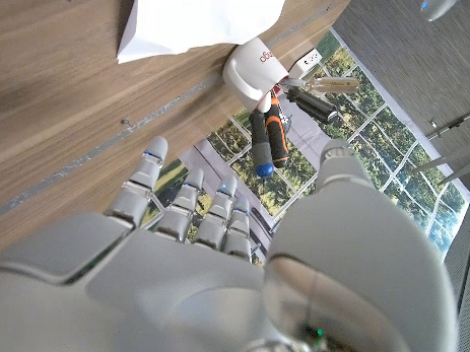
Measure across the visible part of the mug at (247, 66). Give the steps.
True span ≈ 8.7 cm
Edges: (233, 49), (268, 91)
Apparent span = √((268 - 233)² + (91 - 49)²) = 55 px
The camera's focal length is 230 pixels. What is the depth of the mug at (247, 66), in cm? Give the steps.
Distance from the camera = focal length × true span / apparent span = 230 × 8.7 / 55 = 36.4 cm
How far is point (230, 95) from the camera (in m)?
0.56
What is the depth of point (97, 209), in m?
0.48
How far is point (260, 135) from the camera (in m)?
0.39
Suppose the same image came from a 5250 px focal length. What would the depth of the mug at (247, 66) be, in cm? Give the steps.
Distance from the camera = focal length × true span / apparent span = 5250 × 8.7 / 55 = 830.5 cm
